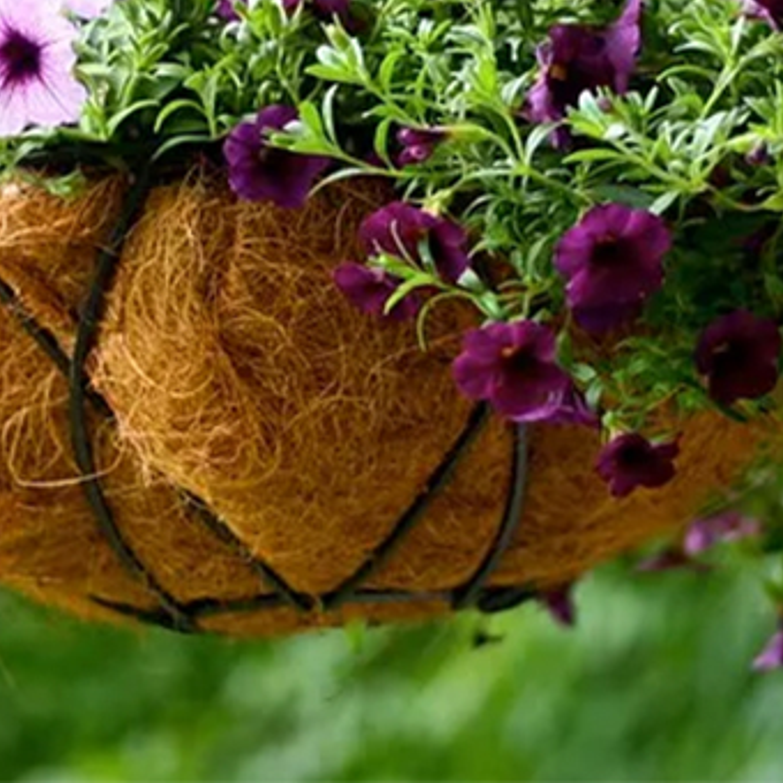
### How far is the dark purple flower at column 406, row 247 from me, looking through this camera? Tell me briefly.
Looks like 1.31 metres.

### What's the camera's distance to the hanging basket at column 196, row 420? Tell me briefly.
It's roughly 1.36 metres from the lens.

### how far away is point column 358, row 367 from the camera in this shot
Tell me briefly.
1.36 metres from the camera.

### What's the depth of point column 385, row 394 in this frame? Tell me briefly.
1.36 metres or so.

